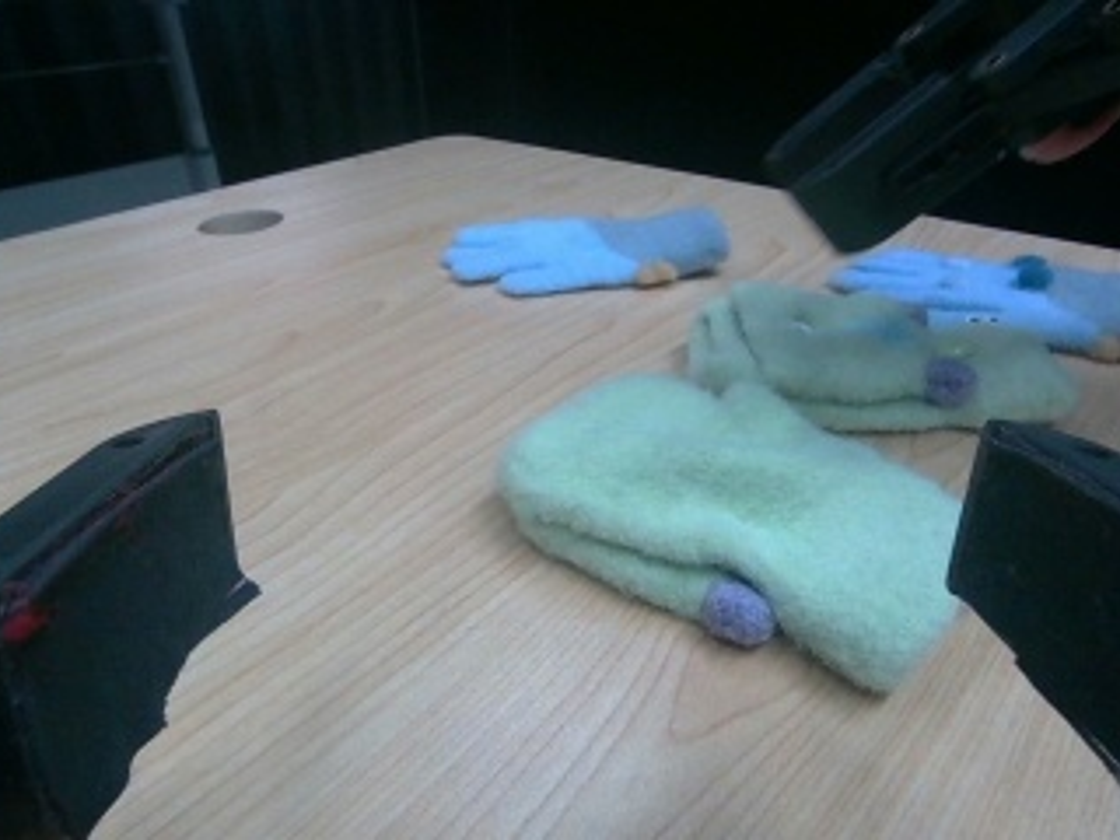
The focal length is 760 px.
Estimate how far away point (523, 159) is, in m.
0.560
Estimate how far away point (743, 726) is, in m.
0.150
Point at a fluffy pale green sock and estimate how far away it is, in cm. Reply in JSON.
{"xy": [677, 484], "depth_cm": 18.3}
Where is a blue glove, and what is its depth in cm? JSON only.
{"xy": [544, 253], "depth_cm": 35.9}
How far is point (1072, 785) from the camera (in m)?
0.138
